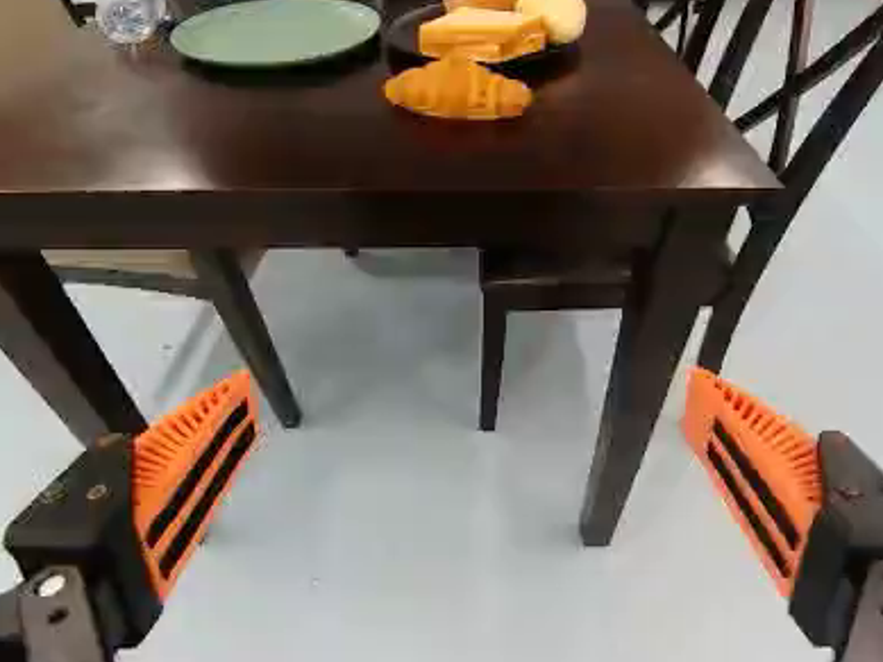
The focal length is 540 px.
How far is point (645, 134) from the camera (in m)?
0.48
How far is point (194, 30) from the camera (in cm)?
67.3
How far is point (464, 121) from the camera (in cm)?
51.1
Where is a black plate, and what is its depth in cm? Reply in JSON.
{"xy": [400, 39], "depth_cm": 64.5}
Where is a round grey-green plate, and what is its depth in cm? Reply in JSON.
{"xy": [259, 30], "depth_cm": 68.7}
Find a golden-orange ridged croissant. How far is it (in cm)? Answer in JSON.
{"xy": [452, 87], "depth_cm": 50.1}
